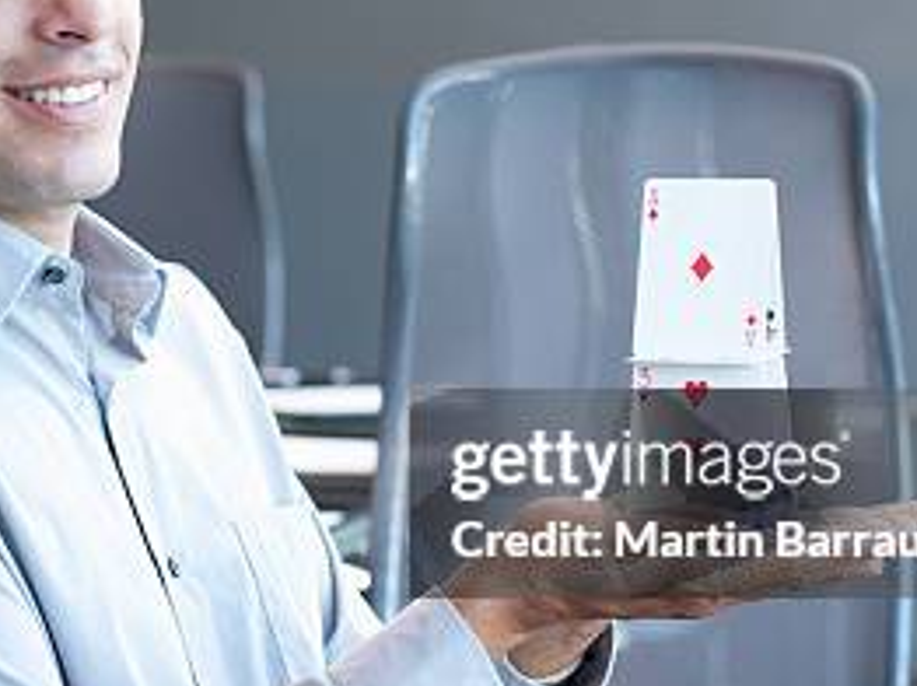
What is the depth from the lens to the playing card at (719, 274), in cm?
147.9
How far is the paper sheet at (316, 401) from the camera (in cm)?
362.1
